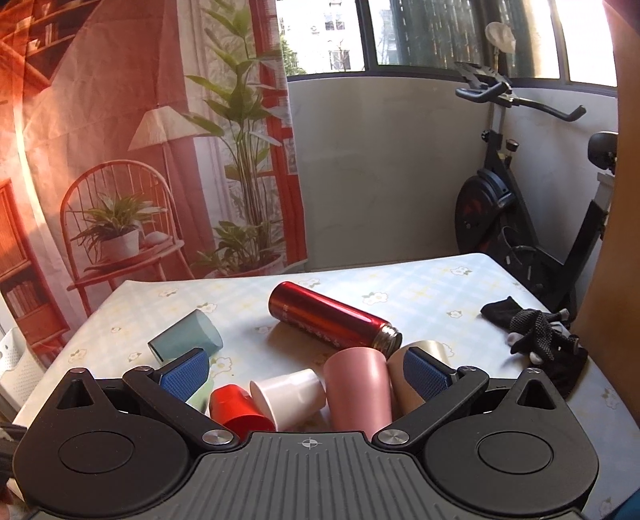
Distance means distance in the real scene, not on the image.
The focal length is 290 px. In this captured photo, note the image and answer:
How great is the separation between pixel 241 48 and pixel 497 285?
107.1 centimetres

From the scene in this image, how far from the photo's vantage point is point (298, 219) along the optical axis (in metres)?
1.203

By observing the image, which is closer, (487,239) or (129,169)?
(129,169)

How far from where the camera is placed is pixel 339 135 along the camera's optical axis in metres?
1.293

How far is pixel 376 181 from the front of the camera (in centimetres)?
140.4

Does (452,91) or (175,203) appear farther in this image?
(452,91)

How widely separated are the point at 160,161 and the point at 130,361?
0.696 meters

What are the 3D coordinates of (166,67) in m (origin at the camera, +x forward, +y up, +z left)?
(0.695, 0.686, 0.462)

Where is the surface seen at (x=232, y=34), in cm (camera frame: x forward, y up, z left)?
(75.5, 86.4, 27.2)

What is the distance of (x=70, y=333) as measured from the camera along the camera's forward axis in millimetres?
816

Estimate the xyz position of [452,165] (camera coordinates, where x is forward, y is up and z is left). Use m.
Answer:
(1.332, 0.591, -0.734)

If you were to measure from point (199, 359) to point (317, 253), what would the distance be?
1.489 meters

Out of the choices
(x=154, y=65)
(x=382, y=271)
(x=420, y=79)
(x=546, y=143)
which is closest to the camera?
(x=382, y=271)

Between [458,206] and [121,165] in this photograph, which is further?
[458,206]

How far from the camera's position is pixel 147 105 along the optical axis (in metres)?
0.721

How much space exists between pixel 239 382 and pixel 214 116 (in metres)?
0.880

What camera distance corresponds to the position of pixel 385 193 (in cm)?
143.0

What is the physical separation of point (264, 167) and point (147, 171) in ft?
1.404

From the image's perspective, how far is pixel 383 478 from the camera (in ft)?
0.147

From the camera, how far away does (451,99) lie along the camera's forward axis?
3.818 ft

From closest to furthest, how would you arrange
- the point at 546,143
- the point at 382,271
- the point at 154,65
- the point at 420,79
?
the point at 382,271 → the point at 154,65 → the point at 546,143 → the point at 420,79

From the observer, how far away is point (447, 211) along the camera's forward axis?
145.2 cm

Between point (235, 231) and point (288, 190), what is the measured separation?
26.2 centimetres
